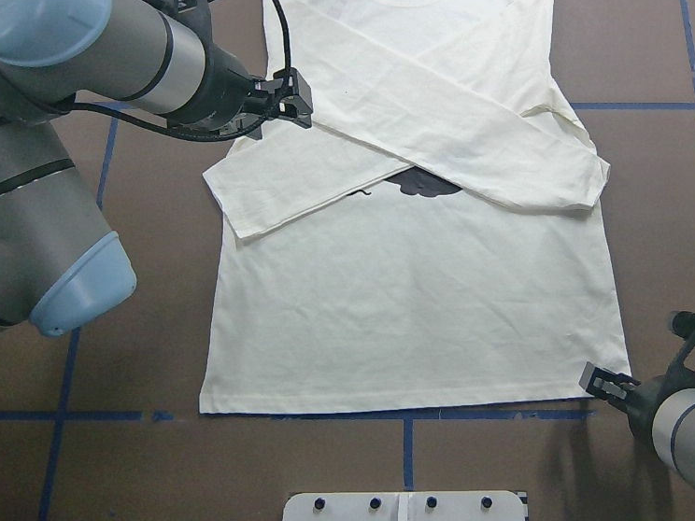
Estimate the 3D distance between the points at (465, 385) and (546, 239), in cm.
20.6
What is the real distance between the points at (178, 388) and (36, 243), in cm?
37.9
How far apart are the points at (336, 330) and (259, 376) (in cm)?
10.3
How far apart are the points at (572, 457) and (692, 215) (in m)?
0.34
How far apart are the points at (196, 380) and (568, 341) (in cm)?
44.3
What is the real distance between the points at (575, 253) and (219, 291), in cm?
44.3
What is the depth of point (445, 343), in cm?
78.5
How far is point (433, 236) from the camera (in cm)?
83.1
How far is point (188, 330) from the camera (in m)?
0.79
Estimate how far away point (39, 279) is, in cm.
44.4
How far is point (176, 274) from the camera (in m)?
0.81
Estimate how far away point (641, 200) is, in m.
0.85
